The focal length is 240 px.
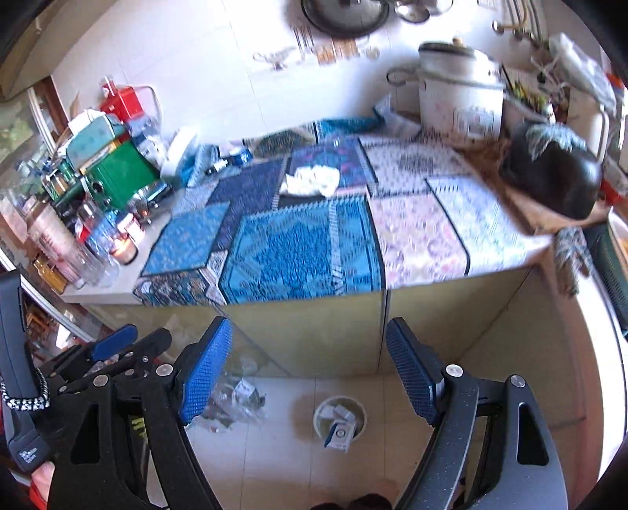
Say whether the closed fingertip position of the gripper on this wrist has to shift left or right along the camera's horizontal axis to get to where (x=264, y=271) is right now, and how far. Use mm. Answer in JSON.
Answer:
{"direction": "left", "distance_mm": 67}

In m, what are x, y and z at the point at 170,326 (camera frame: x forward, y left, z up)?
(0.589, 0.389, -0.192)

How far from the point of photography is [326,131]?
2.276ft

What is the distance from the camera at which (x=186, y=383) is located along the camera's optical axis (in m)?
0.067

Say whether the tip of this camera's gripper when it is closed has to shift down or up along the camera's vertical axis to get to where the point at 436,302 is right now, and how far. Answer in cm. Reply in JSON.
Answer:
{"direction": "down", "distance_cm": 5.1}

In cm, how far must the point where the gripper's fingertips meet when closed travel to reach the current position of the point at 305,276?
22.1

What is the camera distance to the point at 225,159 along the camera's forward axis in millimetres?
719

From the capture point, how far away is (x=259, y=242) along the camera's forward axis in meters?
0.423

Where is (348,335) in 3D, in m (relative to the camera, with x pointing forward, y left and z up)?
(0.551, -0.099, -0.182)

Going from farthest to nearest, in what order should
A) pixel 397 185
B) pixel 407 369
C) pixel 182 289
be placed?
pixel 397 185 > pixel 182 289 > pixel 407 369

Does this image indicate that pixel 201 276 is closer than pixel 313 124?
Yes

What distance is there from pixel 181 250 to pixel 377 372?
807 mm

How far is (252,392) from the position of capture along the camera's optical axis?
0.922 meters

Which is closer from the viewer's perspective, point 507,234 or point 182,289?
point 507,234

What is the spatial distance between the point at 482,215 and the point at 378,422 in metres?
0.860

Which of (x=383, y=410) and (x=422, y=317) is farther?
(x=383, y=410)

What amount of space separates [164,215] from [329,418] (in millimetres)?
855

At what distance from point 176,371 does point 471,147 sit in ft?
2.235

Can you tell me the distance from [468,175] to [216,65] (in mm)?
771

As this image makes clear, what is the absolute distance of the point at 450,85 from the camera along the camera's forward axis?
1.216ft

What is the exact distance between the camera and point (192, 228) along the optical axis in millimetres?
515

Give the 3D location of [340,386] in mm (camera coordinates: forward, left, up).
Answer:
(930, -143, -549)

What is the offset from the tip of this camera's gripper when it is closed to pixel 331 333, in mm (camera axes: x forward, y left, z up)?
(418, -55, -139)

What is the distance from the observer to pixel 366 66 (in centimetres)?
53.3

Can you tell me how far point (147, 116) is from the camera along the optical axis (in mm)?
567

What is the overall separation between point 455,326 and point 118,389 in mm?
660

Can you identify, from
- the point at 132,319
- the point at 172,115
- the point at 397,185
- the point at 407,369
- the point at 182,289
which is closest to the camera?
the point at 407,369
